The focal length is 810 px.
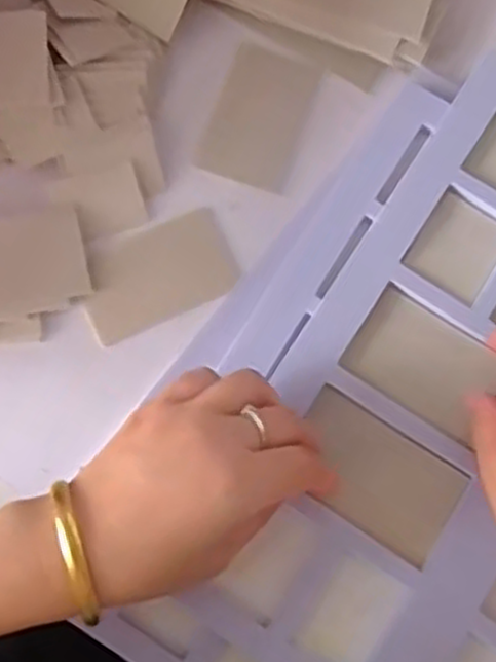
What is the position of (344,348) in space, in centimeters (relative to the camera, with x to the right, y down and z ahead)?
(5.1, 0.9, 42.8)

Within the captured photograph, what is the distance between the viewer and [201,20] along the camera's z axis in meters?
0.497

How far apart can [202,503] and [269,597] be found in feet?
0.344

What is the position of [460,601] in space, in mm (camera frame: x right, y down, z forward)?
(105, 134, 406)

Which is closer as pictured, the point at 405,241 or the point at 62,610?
the point at 62,610

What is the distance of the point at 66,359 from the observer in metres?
0.467

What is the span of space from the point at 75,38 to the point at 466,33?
24.0 centimetres

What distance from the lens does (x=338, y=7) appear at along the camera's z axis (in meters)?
0.495

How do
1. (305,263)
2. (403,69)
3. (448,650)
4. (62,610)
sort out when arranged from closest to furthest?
(62,610) → (448,650) → (305,263) → (403,69)

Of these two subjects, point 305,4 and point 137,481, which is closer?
point 137,481

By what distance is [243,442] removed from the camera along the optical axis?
352 mm

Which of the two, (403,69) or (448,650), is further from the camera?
(403,69)

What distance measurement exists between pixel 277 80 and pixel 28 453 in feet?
0.886

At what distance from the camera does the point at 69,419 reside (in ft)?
1.520

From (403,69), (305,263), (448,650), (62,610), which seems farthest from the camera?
(403,69)

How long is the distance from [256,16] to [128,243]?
16.4cm

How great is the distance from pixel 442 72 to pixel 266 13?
0.115 m

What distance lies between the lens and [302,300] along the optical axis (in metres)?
0.436

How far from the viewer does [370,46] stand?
494mm

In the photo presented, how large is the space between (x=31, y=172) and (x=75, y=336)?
0.101 metres

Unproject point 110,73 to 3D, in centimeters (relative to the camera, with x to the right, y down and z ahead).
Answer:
(-8.1, -15.2, 47.2)

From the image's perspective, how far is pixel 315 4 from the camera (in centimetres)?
49.6

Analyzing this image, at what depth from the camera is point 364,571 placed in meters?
0.412
